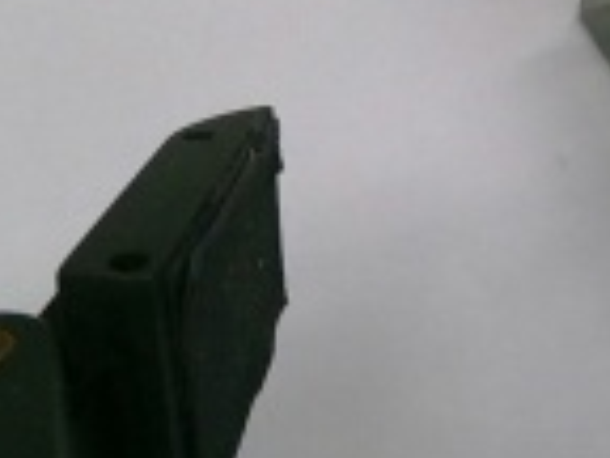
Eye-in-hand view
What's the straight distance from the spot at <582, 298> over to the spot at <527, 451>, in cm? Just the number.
3.3

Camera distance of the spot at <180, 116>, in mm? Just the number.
200

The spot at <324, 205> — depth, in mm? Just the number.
188

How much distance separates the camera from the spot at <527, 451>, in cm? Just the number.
16.1

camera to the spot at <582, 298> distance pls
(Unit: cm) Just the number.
17.6

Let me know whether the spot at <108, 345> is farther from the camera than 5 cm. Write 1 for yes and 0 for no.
1

